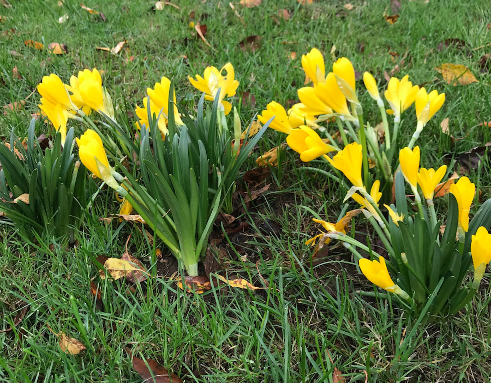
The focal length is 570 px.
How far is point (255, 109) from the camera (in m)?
0.683
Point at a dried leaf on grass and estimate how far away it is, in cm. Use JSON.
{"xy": [119, 268], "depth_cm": 49.9}
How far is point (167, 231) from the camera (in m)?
0.511
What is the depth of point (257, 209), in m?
0.574
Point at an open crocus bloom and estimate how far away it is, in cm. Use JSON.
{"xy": [216, 84], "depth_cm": 57.7}
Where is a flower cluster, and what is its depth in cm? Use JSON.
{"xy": [73, 98], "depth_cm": 56.3}
